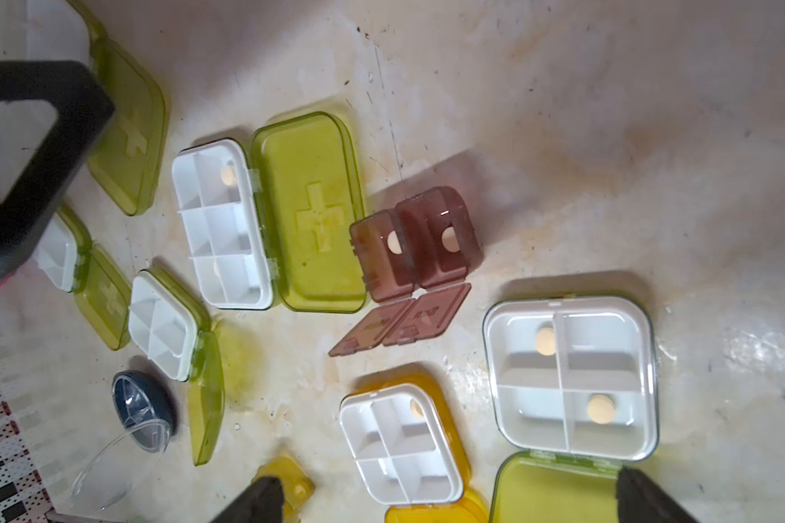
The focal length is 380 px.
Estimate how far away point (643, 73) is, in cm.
14.0
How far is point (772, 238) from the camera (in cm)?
13.5
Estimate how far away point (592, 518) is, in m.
0.18
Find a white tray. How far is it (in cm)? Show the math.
Location: (601, 361)
Edge pixels: (491, 384), (655, 376)
Apparent size = sqrt((655 - 491)**2 + (384 - 376)**2) = 164 px
Real size ~ 6.8 cm
Distance from the camera = focal length * real size / apparent size = 380 * 6.8 / 164 = 15.8 cm
